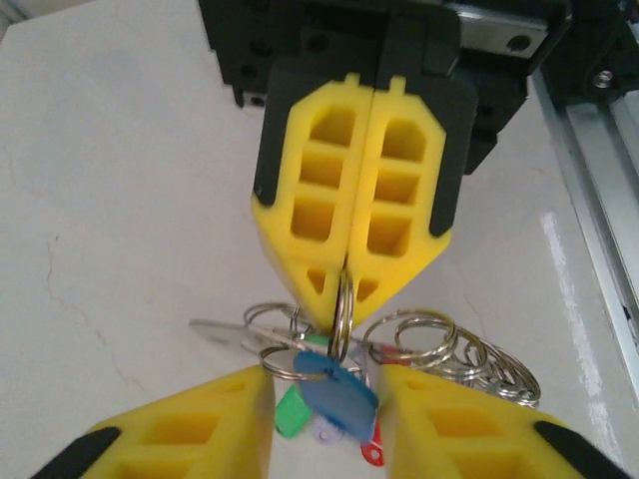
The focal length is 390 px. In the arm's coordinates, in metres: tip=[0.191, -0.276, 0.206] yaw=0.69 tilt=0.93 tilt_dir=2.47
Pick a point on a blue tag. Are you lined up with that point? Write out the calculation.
Blue tag: at (340, 398)
Spot straight below the gripper: (329, 386)
Error right in the image ≈ 0.002 m
Error up in the image ≈ -0.003 m
Image right, in the arm's axes = (cos(yaw), sin(yaw)) = (cos(0.69), sin(0.69)) = (0.771, 0.637)
Image up, in the arm's axes = (-sin(yaw), cos(yaw)) = (-0.637, 0.771)
Move = error right · image right + error up · image up = 0.002 · (0.771, 0.637) + (-0.003) · (-0.637, 0.771) = (0.003, -0.001) m
Goal = tip + move = (0.191, -0.276) + (0.003, -0.001) = (0.194, -0.277) m
Distance to move = √(0.003² + (-0.001)²) = 0.003 m
Lined up (within 0.02 m)? 0.003 < 0.02, so yes
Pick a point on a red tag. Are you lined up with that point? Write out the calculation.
Red tag: at (371, 451)
Spot straight below the gripper: (329, 386)
Error right in the image ≈ -0.021 m (as if seen from straight overhead; perspective puts the point's pixel right of the landing spot)
Error up in the image ≈ -0.022 m
Image right, in the arm's axes = (cos(yaw), sin(yaw)) = (cos(0.69), sin(0.69)) = (0.771, 0.637)
Image up, in the arm's axes = (-sin(yaw), cos(yaw)) = (-0.637, 0.771)
Move = error right · image right + error up · image up = -0.021 · (0.771, 0.637) + (-0.022) · (-0.637, 0.771) = (-0.002, -0.030) m
Goal = tip + move = (0.191, -0.276) + (-0.002, -0.030) = (0.189, -0.306) m
Distance to move = √((-0.002)² + (-0.030)²) = 0.030 m
Lined up (within 0.02 m)? 0.030 ≥ 0.02, so no
